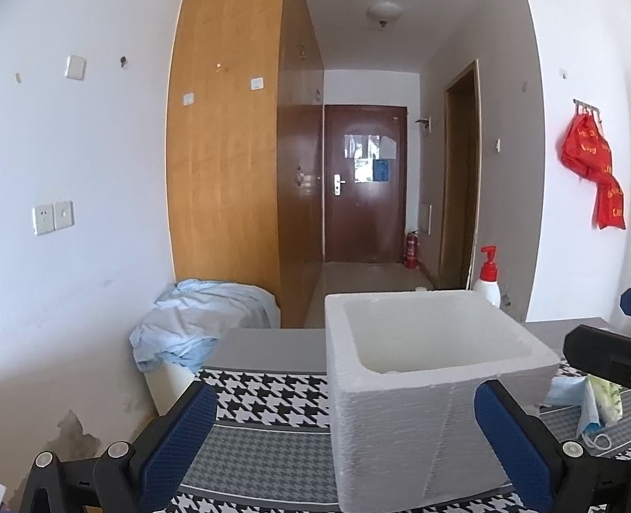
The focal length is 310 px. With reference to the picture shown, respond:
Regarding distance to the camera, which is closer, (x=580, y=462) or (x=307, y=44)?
(x=580, y=462)

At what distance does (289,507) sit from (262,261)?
1312mm

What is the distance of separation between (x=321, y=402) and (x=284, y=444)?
9.1 centimetres

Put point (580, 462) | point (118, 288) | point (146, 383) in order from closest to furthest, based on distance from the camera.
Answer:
1. point (580, 462)
2. point (118, 288)
3. point (146, 383)

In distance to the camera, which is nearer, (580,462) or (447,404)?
(580,462)

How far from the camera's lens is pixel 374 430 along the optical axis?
7.05 inches

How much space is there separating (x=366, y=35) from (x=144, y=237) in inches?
106.94

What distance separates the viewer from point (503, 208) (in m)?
1.604

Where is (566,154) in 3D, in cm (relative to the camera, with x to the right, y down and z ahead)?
(113.9, -52.3, 105.2)

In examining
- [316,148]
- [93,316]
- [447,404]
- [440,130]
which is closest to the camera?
[447,404]

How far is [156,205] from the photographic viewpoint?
1.372m

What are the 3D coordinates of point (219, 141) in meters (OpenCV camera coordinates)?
(-0.465, -0.555, 1.382)

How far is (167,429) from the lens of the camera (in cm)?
7.5

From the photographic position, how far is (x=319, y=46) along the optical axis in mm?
2795

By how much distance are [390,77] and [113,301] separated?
3843 mm

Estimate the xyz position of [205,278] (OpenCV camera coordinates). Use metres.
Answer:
(-0.572, 0.103, 1.552)

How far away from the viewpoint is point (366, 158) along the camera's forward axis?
372.1cm

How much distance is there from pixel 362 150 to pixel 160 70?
285.1 cm

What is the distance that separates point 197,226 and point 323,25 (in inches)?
88.11

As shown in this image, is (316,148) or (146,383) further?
(316,148)

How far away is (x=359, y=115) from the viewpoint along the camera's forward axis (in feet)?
11.835

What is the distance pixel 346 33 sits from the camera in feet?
8.138

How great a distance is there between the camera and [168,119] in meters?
1.371
